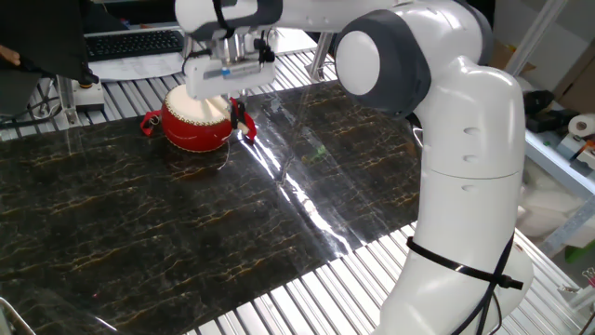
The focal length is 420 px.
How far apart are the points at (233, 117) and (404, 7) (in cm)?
54.1
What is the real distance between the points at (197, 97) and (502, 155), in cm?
61.3
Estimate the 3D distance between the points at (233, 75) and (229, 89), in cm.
3.1
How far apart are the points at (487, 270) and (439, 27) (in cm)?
27.7
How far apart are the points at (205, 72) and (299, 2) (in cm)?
34.5
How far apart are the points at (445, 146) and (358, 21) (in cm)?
16.4
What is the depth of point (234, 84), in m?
0.902
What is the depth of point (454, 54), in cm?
46.7
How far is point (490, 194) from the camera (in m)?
0.452
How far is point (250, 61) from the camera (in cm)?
90.4
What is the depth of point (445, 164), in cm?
46.0
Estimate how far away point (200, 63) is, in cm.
84.7
